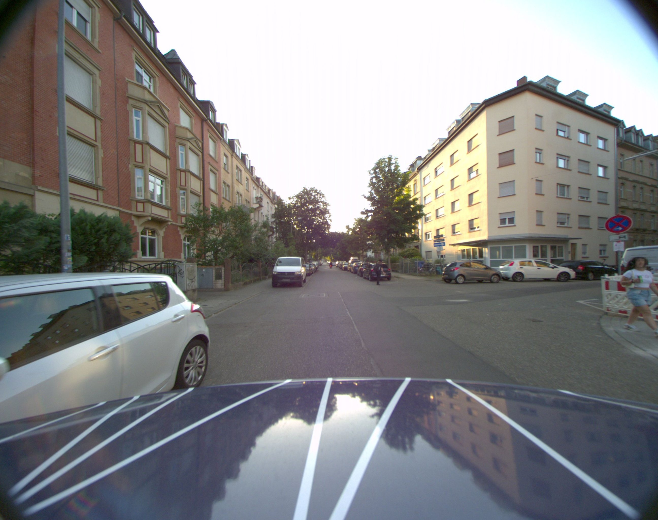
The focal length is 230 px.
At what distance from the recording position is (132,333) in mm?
2343

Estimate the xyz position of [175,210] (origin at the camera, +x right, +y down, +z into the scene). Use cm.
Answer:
(-1182, -398, 1760)

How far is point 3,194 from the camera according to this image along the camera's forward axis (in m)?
8.16

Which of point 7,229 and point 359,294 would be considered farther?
point 359,294

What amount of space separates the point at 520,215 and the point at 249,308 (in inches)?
937

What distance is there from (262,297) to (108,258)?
20.4ft

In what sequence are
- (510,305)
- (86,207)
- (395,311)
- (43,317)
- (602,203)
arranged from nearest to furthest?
(43,317), (395,311), (510,305), (86,207), (602,203)

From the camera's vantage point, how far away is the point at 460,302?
29.2 ft

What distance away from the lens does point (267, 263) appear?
2365 cm

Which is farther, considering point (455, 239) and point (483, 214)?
point (455, 239)

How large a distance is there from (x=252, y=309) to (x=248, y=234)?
721cm

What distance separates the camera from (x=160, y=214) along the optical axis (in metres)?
15.2

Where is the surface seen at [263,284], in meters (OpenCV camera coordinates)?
(-5.00, 1.63, 17.38)

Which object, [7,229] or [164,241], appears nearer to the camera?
[7,229]

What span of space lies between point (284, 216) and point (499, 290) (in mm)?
35534

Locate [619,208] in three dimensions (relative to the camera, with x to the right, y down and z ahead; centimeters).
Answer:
(3264, -615, 2611)

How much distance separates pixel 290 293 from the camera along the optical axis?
41.8 ft

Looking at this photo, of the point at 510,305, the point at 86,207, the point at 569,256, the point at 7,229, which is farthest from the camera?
the point at 569,256

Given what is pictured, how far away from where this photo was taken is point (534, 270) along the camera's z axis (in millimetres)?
15019

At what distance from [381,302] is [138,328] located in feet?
25.1

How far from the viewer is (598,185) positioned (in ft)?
80.3

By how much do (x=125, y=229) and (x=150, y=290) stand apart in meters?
4.82

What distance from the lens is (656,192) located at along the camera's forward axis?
2997cm
